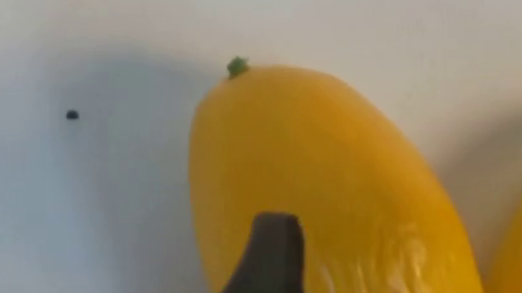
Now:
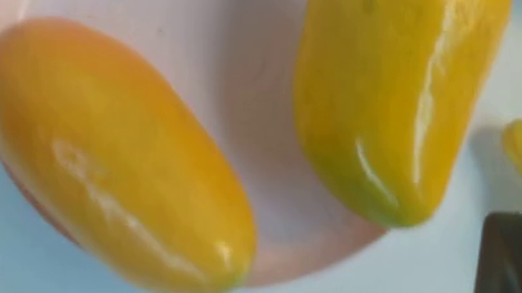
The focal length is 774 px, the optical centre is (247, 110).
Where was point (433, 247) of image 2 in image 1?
out of view
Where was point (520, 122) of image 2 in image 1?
out of view
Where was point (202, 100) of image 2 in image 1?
out of view
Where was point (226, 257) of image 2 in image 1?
out of view
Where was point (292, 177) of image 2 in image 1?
out of view
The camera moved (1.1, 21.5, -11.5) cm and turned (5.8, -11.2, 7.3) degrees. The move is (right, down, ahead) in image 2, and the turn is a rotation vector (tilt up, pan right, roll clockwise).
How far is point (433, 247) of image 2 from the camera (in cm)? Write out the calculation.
In image 1: out of view, so can't triangulate
Depth ≈ 28.9 cm
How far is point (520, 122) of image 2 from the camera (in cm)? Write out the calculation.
In image 1: out of view, so can't triangulate
Depth ≈ 28.6 cm
